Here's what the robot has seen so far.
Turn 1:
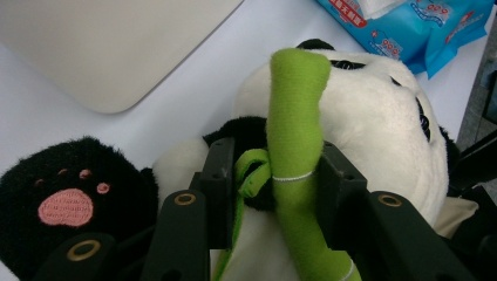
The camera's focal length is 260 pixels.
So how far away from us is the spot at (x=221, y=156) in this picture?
approx. 3.4 in
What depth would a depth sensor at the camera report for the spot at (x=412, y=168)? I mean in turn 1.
approx. 3.8 in
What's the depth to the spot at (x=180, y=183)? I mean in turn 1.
approx. 3.8 in
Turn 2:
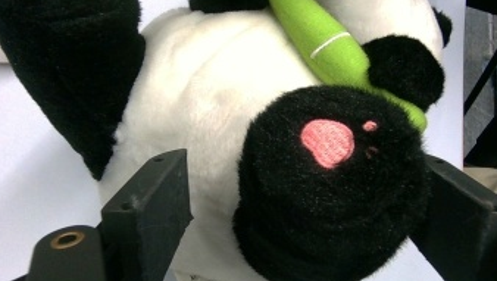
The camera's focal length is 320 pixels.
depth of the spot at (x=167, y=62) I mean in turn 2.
approx. 4.7 in
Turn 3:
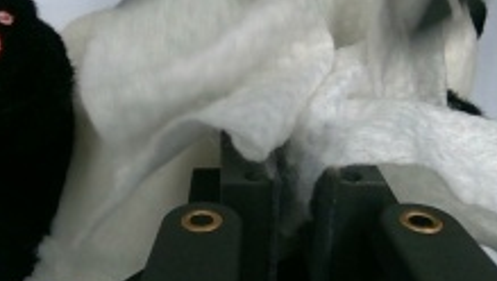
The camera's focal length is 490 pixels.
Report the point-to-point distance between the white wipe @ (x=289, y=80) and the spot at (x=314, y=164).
approx. 0.7 in
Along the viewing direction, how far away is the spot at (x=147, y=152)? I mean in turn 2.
approx. 4.6 in
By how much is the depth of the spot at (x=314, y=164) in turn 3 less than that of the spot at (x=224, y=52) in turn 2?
0.9 in
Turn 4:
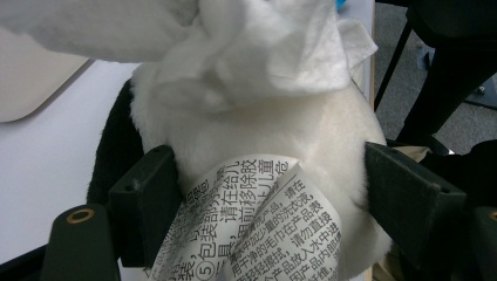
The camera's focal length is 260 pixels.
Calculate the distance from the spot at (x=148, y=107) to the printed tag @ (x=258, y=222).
approx. 2.2 in
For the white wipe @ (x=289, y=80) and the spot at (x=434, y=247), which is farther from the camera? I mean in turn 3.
the white wipe @ (x=289, y=80)
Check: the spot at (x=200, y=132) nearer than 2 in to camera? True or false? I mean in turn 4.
false
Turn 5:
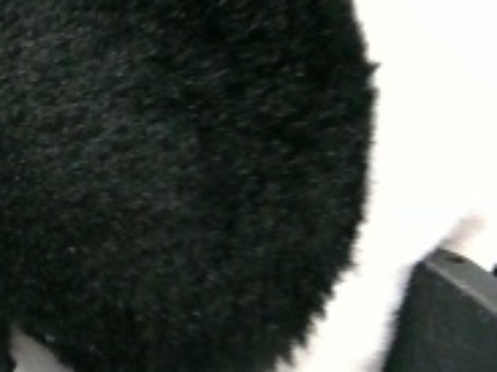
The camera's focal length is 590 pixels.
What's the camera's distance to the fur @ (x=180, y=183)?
approx. 3.3 in
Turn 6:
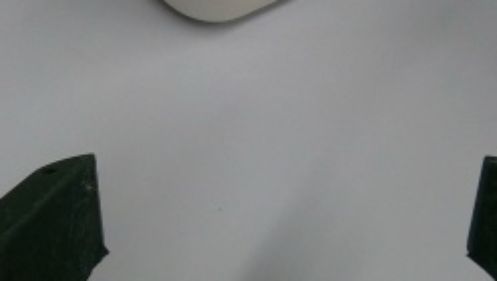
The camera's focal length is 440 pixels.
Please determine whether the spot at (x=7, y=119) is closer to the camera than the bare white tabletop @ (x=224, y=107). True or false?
true
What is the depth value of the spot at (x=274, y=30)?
approx. 10.2 in
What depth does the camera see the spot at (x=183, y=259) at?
approx. 6.8 in
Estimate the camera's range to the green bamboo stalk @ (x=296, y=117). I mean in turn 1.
approx. 3.0 in
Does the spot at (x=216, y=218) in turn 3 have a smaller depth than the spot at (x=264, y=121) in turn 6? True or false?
true
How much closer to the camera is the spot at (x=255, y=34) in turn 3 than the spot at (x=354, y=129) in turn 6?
4.7 in
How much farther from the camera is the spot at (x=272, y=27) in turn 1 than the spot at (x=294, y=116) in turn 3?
8.3 in
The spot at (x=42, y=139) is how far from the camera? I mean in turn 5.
approx. 3.1 in
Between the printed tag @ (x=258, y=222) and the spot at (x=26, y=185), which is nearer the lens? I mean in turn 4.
the printed tag @ (x=258, y=222)
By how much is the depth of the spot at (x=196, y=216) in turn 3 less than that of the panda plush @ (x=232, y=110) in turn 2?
1.3 in
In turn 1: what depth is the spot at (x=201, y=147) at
approx. 4.2 in
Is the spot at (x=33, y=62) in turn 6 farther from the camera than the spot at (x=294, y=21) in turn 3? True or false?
true
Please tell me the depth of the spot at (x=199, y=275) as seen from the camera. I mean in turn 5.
approx. 3.4 in
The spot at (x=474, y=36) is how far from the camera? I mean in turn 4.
approx. 11.5 in
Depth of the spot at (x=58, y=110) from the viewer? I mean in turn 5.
approx. 3.1 in
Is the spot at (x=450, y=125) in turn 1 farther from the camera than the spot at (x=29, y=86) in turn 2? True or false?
true
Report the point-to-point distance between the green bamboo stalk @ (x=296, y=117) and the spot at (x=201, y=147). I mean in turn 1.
approx. 1.9 in
